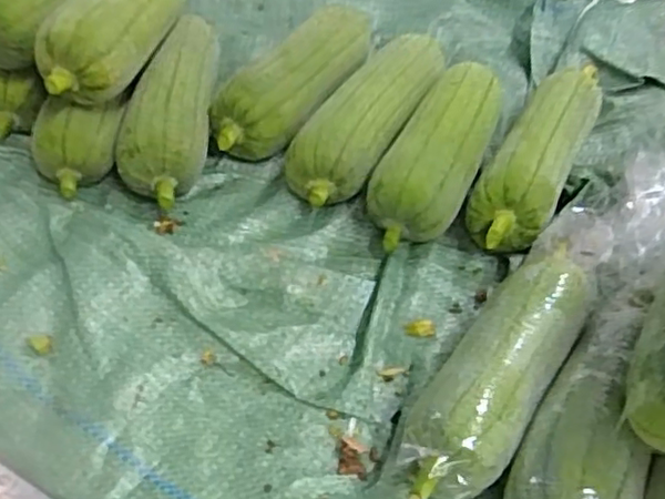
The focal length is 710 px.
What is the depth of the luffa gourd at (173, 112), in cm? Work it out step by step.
Opposite edges: (198, 15), (146, 197)
True size ≈ 15.4 cm
Apparent size = √((198 - 146)² + (197 - 15)²) = 189 px
Distance = focal length × true size / apparent size = 710 × 15.4 / 189 = 57.9 cm
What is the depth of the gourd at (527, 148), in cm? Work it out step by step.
Opposite edges: (591, 64), (485, 251)
True size ≈ 16.8 cm
Apparent size = √((591 - 485)² + (251 - 64)²) = 215 px
Distance = focal length × true size / apparent size = 710 × 16.8 / 215 = 55.5 cm
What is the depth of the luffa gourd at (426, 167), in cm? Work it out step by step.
Opposite edges: (479, 63), (385, 252)
True size ≈ 16.4 cm
Apparent size = √((479 - 385)² + (252 - 63)²) = 211 px
Distance = focal length × true size / apparent size = 710 × 16.4 / 211 = 55.2 cm
